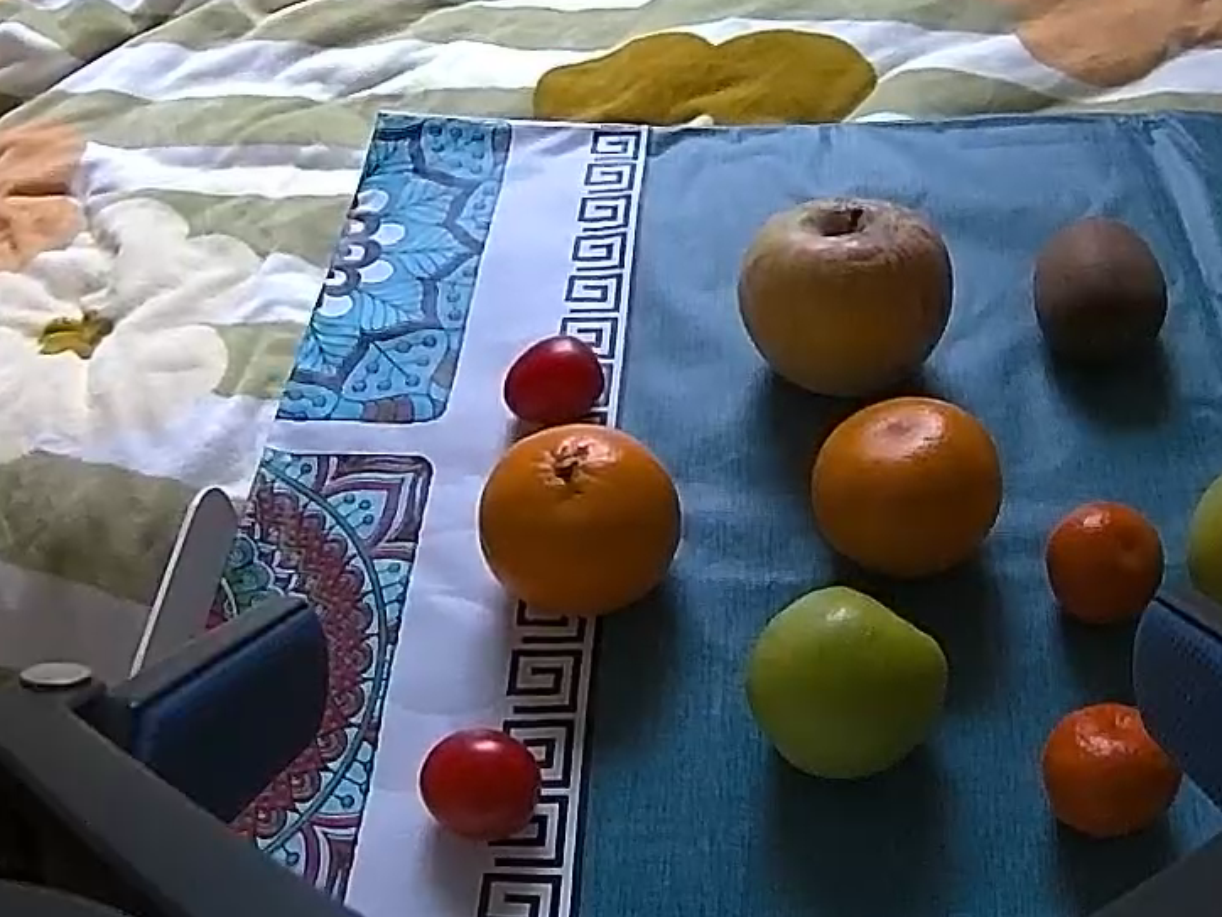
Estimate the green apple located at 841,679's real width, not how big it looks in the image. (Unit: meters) 0.051
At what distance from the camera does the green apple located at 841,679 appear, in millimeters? 311
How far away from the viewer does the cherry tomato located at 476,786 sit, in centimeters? 31.3
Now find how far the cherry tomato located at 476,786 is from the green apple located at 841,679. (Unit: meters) 0.100
